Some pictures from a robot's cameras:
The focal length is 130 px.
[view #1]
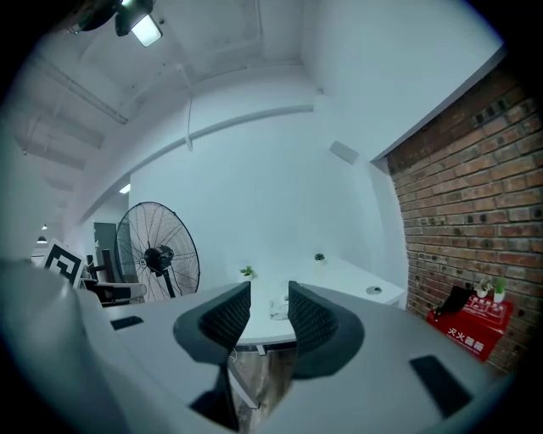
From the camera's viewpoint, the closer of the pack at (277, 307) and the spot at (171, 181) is the pack at (277, 307).
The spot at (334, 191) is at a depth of 89.8 centimetres.
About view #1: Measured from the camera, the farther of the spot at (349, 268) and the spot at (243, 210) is the spot at (243, 210).
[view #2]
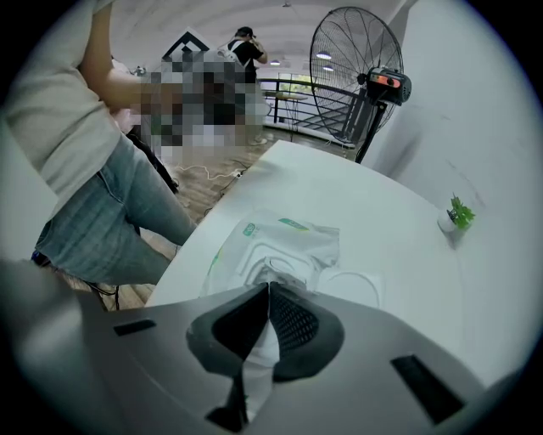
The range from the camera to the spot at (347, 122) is 181.4 centimetres.
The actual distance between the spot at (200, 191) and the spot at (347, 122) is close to 270.3 centimetres.
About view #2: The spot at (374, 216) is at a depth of 19.3 centimetres.
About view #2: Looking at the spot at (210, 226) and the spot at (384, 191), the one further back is the spot at (384, 191).
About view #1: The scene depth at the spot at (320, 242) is 88.0 centimetres.
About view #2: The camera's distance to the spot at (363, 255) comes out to 15.3 centimetres.
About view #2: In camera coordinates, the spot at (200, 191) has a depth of 124.3 centimetres.
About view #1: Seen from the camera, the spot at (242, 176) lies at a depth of 95.0 centimetres.
